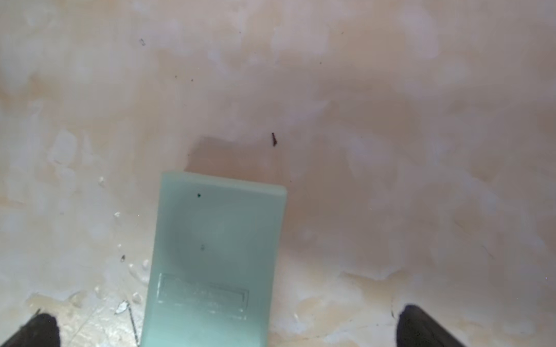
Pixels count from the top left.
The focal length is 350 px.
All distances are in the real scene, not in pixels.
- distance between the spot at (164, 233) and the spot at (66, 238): 72 mm
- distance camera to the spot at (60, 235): 162 mm
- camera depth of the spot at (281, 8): 163 mm
